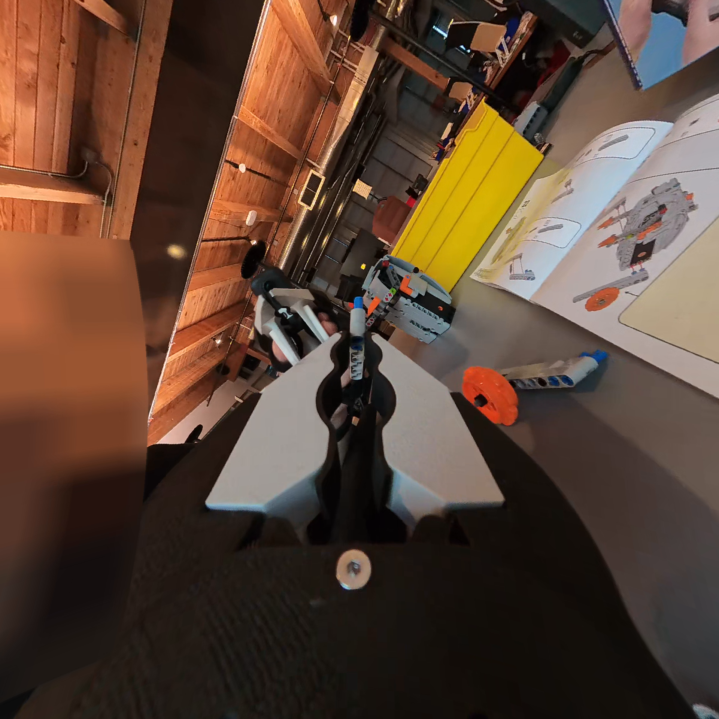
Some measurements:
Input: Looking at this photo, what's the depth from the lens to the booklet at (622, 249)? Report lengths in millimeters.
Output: 158 millimeters.
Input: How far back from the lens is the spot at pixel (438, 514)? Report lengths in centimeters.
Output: 6.4 centimeters.
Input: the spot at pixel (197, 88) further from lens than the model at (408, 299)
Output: Yes.
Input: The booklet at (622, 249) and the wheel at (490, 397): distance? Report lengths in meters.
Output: 0.102 meters.
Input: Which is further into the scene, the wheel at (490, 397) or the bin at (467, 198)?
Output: The bin.
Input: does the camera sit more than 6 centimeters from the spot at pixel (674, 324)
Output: Yes.
